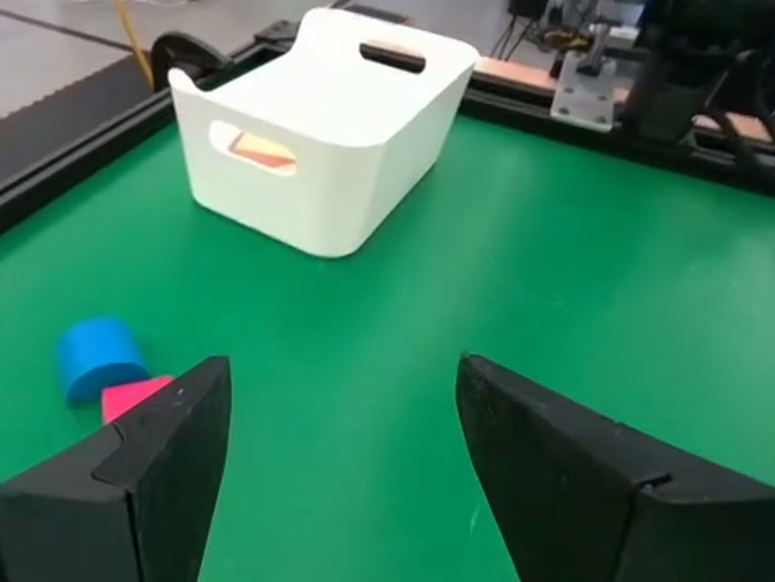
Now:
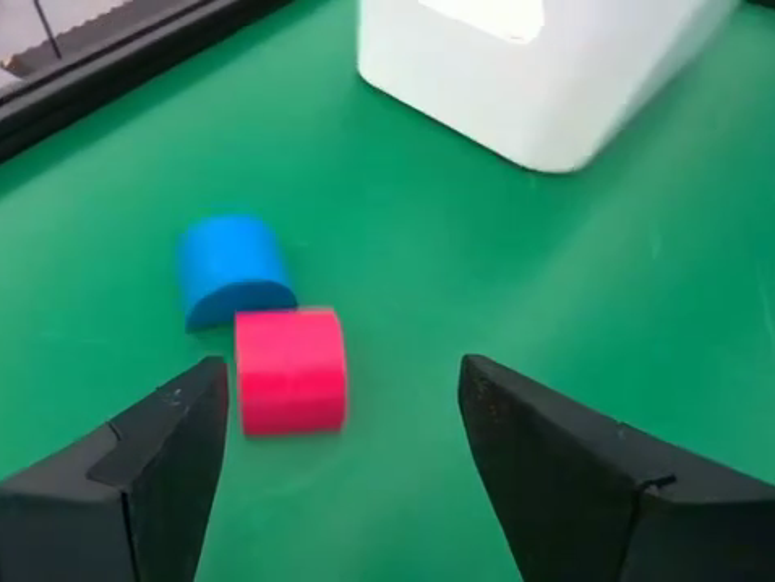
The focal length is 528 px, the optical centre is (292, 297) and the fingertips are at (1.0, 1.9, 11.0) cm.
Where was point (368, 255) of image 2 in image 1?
[205, 335]
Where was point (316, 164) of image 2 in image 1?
[165, 272]
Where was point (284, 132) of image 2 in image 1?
[139, 250]
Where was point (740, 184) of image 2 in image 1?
[462, 250]
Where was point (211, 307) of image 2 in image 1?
[83, 386]
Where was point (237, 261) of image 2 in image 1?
[103, 350]
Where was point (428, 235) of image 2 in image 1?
[248, 315]
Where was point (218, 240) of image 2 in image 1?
[87, 336]
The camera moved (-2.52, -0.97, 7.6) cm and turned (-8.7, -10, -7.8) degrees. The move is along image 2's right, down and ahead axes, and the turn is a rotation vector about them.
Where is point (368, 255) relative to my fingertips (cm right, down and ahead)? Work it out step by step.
Same point in image 1: (205, 335)
Lens distortion: small
Corrected for the turn = (205, 335) rotated by (8.7, 10, 7.8) degrees = (299, 249)
Parallax in x = 299 - 368 = -69 px
Pixels from centre = 299 - 292 = 7 px
Depth = (focal length * move right - pixels from centre * move ahead) / parallax = (528 * (-2.52) - 7 * 7.6) / (-69) = (-1330.56 - 53.2) / (-69) = -1383.76 / (-69) = 20.1 cm
Right of the camera = (x - centre x) * depth / focal length = (368 - 292) * 20.1 / 528 = 2.9 cm
Down from the camera = (y - centre y) * depth / focal length = (255 - 297) * 20.1 / 528 = -1.6 cm
From the fingertips = (right, down, depth) - fingertips = (2.9, -1.6, 20.1) - (1.0, 1.9, 11.0) = (1.9, -3.5, 9.1) cm
Would the fingertips close on that exact spot? no
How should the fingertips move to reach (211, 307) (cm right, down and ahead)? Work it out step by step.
Same point in image 1: (83, 386)
Lens distortion: small, but the point shifts too little to triangulate reliably
Depth by eye ~ 16.5 cm
Right of the camera = (x - centre x) * depth / focal length = (211 - 292) * 16.5 / 528 = -2.5 cm
Down from the camera = (y - centre y) * depth / focal length = (307 - 297) * 16.5 / 528 = 0.3 cm
From the fingertips = (right, down, depth) - fingertips = (-2.5, 0.3, 16.5) - (1.0, 1.9, 11.0) = (-3.5, -1.6, 5.5) cm
Would the fingertips close on that exact spot? no
